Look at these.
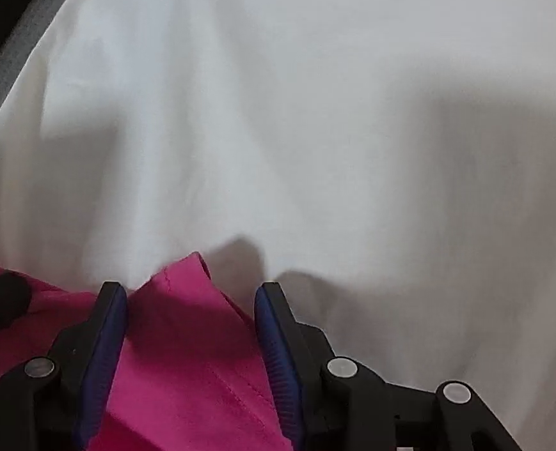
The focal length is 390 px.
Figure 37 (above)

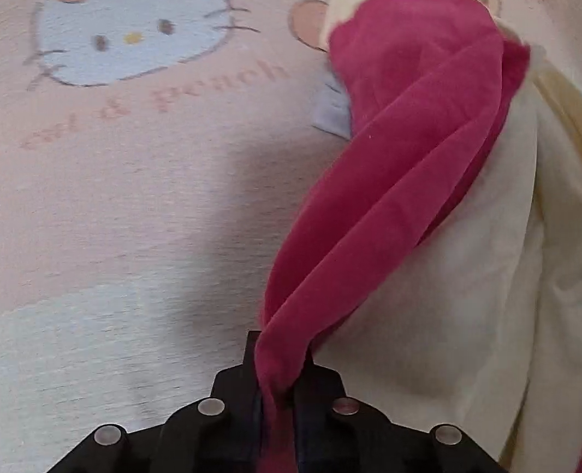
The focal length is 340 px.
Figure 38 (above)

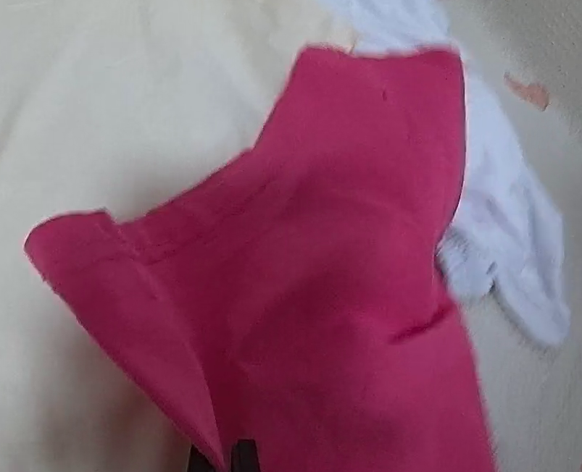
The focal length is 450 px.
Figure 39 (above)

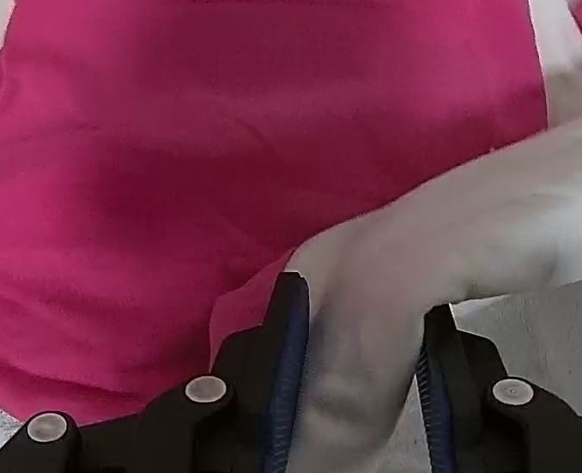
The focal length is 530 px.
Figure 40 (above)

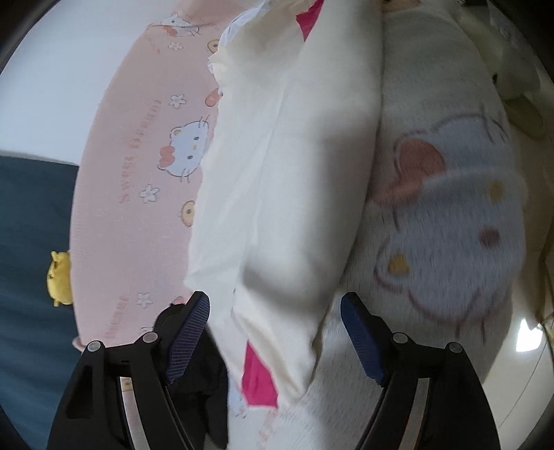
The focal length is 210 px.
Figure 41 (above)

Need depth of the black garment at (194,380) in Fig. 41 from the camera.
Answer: Approximately 265 mm.
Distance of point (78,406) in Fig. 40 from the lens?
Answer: 140 mm.
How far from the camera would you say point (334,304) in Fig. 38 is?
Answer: Roughly 93 mm from the viewpoint.
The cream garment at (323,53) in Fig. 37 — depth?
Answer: Its depth is about 168 mm.
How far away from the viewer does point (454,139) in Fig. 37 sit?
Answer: I'd estimate 153 mm.
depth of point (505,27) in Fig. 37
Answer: The camera is 165 mm from point (505,27) in Fig. 37.
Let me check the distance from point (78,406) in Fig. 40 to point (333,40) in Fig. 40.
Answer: It comes to 134 mm.
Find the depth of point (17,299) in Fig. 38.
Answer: Its depth is about 118 mm.
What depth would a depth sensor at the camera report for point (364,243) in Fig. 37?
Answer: It's 146 mm away.
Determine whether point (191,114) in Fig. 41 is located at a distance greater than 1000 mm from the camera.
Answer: Nope.
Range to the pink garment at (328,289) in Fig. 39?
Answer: That's 170 mm.
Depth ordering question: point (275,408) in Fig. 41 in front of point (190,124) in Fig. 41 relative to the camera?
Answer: Yep.
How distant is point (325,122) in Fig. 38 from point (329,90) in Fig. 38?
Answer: Somewhere around 28 mm.
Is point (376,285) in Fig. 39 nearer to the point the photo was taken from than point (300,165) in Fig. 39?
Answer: Yep.
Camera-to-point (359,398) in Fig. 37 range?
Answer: It's roughly 76 mm from the lens.
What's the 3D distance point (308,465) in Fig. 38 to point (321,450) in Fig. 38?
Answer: Roughly 5 mm.
